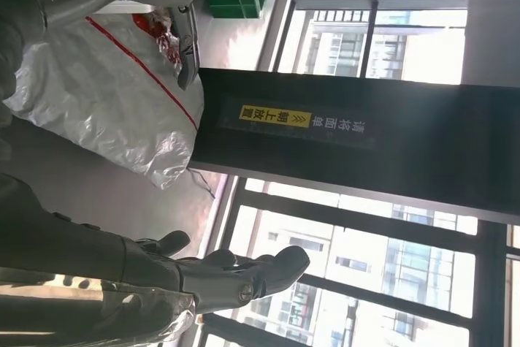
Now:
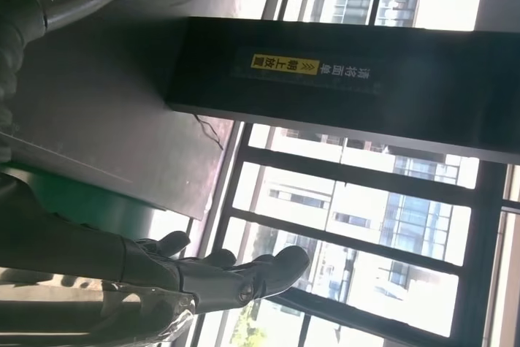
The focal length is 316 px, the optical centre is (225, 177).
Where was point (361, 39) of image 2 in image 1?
[353, 91]
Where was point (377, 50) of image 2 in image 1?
[370, 104]
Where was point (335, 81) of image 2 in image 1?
[328, 134]
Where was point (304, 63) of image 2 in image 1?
[295, 116]
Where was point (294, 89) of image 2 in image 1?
[285, 142]
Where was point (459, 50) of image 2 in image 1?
[454, 105]
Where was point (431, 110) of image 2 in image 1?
[430, 166]
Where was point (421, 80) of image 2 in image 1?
[417, 135]
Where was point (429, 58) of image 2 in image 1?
[424, 112]
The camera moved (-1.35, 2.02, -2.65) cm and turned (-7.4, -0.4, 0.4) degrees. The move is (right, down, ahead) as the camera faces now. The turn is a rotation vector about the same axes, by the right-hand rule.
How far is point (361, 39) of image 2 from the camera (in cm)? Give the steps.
In image 1: (353, 91)
Lens distortion: small
Corrected for the turn = (353, 91) rotated by (7.4, 0.4, -0.4) degrees = (361, 44)
Parallax in y = 44 - 39 = 5 px, too small to triangulate
Depth ≈ 38.8 cm
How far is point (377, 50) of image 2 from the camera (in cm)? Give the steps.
In image 1: (370, 104)
Lens distortion: small
Corrected for the turn = (370, 104) rotated by (7.4, 0.4, -0.4) degrees = (378, 58)
Parallax in y = 58 - 50 = 8 px, too small to triangulate
Depth ≈ 37.9 cm
